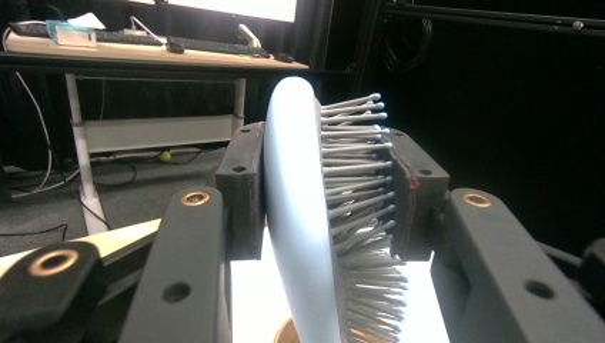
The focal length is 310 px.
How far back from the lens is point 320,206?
85 millimeters
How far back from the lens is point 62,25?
897 millimeters
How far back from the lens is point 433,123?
1267 millimeters
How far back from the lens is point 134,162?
1859 millimeters
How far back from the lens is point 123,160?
1846 millimeters
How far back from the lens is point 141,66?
889 millimeters
